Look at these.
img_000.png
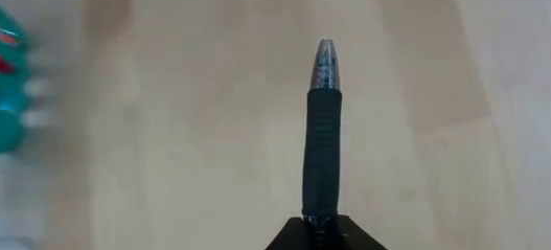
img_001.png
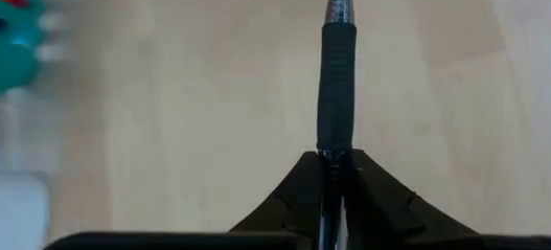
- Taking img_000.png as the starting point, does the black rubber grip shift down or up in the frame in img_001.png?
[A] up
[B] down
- A
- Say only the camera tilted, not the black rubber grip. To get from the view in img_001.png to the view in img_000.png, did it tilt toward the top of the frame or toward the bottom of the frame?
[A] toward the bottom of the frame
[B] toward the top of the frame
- B
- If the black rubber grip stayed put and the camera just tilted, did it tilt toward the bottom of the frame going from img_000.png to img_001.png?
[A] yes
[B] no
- A
